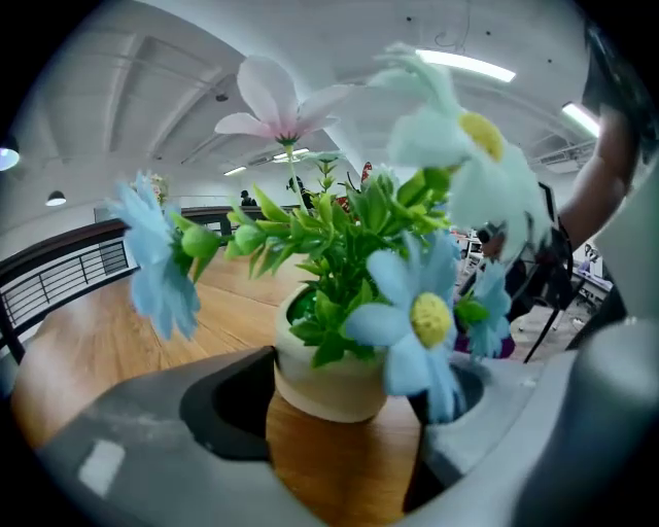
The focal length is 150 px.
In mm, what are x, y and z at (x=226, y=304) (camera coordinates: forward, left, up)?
(239, 190, -67)

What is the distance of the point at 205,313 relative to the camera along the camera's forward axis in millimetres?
207

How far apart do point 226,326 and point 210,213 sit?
2.826 ft

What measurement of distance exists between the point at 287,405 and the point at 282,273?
12.58 inches

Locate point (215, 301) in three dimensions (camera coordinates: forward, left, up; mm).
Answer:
(246, 219, -64)

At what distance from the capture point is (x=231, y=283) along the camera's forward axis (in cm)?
32.2

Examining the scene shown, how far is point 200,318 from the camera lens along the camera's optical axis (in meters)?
0.193

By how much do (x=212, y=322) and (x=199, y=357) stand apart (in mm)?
69

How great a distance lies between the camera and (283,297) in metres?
0.270

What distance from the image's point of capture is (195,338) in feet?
0.506

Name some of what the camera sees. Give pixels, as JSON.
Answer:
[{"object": "short round cream pot", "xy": [324, 380]}]

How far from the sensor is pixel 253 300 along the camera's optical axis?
0.855 ft

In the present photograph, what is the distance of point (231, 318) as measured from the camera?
0.670ft

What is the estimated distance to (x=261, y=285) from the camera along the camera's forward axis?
0.318 m
